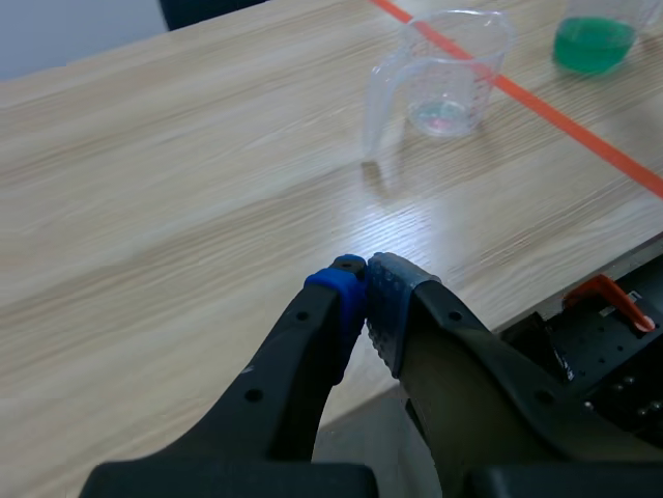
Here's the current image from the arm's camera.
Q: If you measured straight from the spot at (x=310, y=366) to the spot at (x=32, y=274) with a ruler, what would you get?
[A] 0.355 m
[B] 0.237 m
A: A
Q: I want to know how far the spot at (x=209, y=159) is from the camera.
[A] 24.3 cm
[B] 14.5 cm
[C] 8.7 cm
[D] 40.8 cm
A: D
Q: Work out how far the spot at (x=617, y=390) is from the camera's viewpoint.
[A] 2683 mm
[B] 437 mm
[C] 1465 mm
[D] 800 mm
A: B
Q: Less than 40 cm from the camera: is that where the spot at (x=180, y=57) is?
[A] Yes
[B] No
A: B
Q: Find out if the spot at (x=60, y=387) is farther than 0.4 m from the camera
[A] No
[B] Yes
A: A
